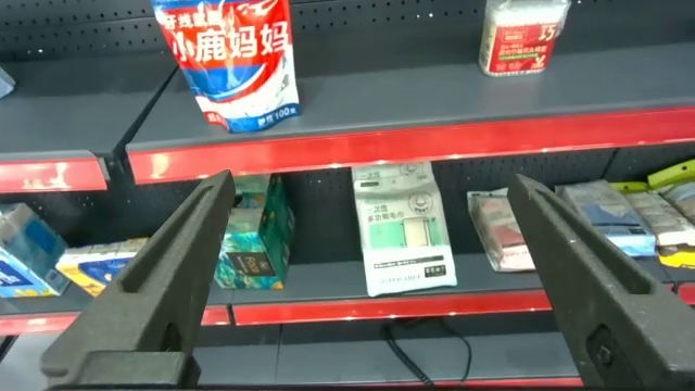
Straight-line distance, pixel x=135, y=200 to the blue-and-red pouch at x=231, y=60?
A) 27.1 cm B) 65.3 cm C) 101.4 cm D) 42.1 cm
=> B)
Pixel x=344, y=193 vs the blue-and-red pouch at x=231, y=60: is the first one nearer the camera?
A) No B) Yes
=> A)
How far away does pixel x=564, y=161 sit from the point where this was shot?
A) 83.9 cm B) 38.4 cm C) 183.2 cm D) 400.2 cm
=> A)
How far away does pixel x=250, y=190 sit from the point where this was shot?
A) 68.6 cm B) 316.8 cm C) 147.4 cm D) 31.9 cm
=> A)
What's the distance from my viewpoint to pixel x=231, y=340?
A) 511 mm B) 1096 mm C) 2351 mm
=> B)
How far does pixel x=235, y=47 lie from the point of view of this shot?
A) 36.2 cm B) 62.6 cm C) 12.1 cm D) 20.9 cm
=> A)
